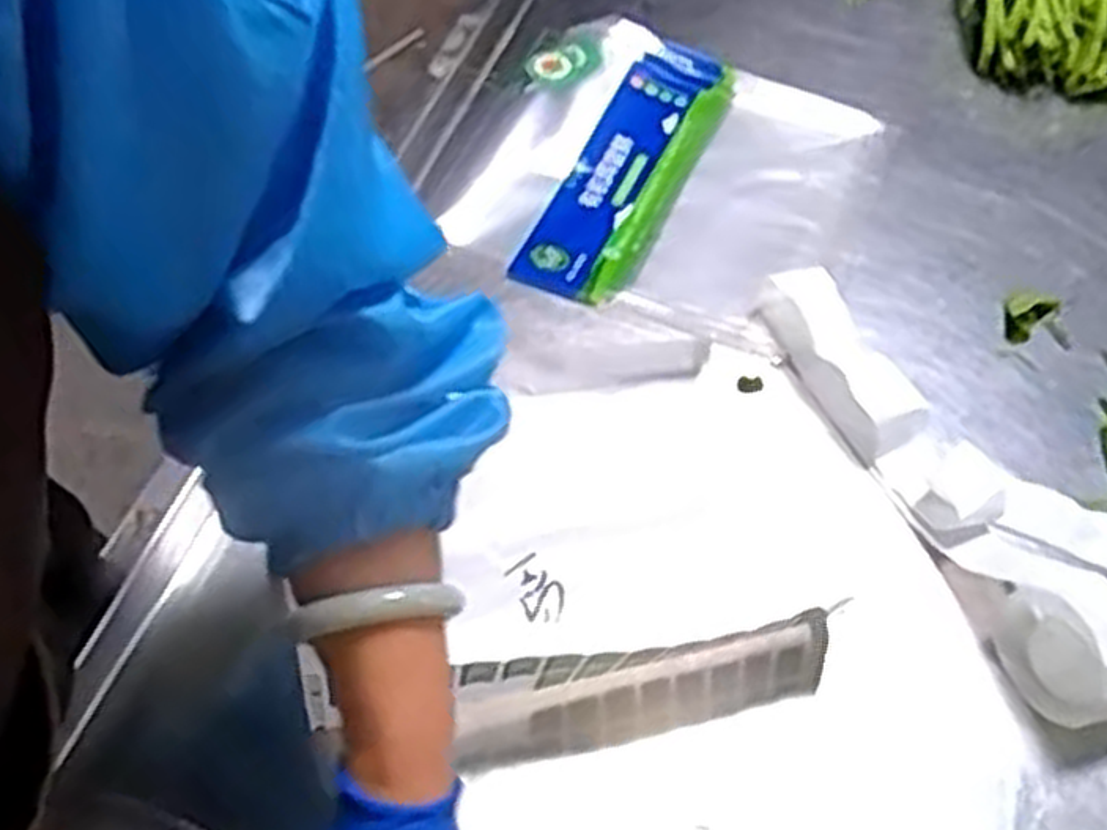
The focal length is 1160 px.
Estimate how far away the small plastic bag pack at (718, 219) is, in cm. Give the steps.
Edges: (503, 132), (824, 258)
Real size ≈ 25.0 cm
Size in pixels = √((824 − 503)² + (258 − 132)²) = 345 px
Depth = focal length × real size / size in pixels = 1160 × 25.0 / 345 = 84.1 cm
